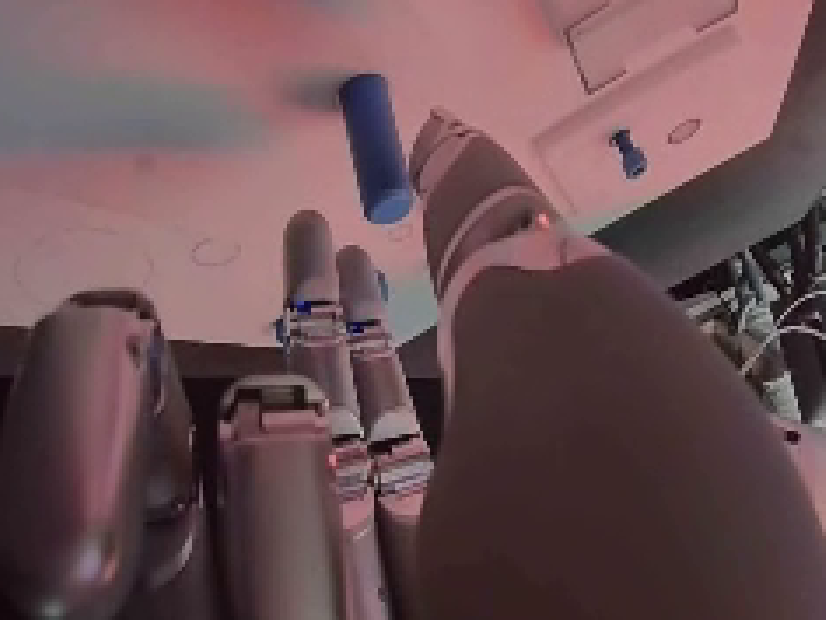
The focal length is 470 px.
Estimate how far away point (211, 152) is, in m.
0.150
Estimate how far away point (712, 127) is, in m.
0.270
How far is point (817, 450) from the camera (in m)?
0.361
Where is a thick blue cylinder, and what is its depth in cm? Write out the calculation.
Position in the image: (379, 162)
Edge pixels: (361, 74), (392, 222)
Size in the image = sqrt((392 - 361)**2 + (222 - 74)**2) = 151 px
Actual size ~ 4.3 cm
Distance = focal length * actual size / size in the image = 470 * 4.3 / 151 = 13.4 cm
